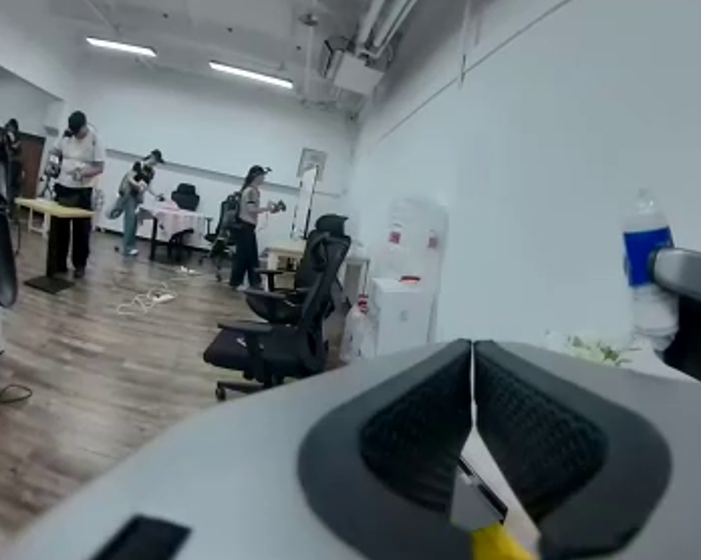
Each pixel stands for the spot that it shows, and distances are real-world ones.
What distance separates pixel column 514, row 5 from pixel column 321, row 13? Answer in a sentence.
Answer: As the crow flies, pixel column 514, row 5 to pixel column 321, row 13 is 2.84 metres.
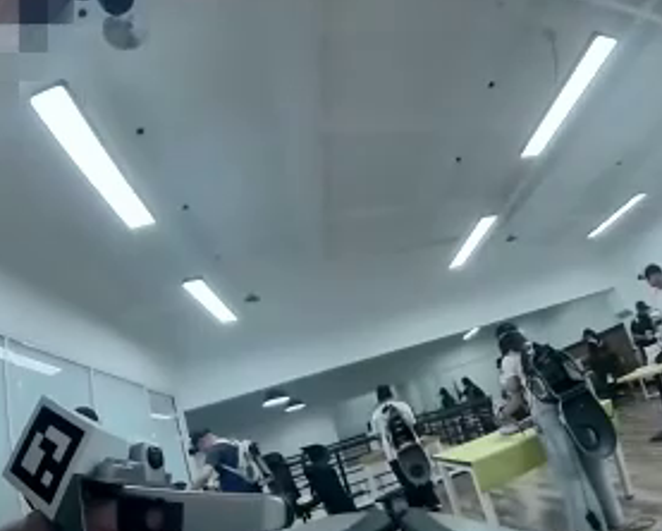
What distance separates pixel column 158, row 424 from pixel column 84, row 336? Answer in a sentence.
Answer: As the crow flies, pixel column 158, row 424 to pixel column 84, row 336 is 1.61 metres.
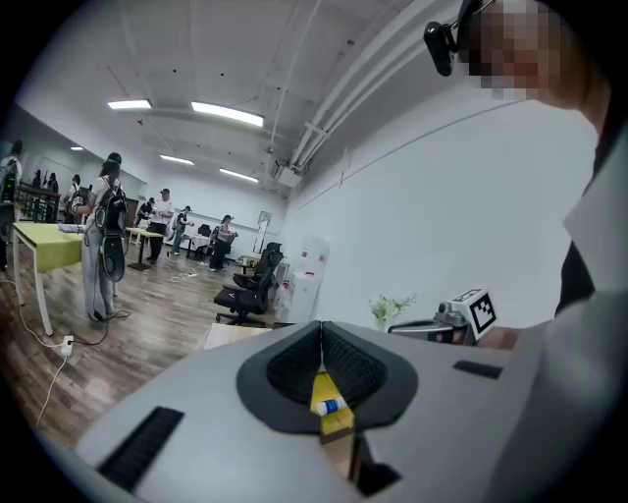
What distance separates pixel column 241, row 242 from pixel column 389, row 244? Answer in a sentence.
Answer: As the crow flies, pixel column 241, row 242 to pixel column 389, row 244 is 5.01 metres.
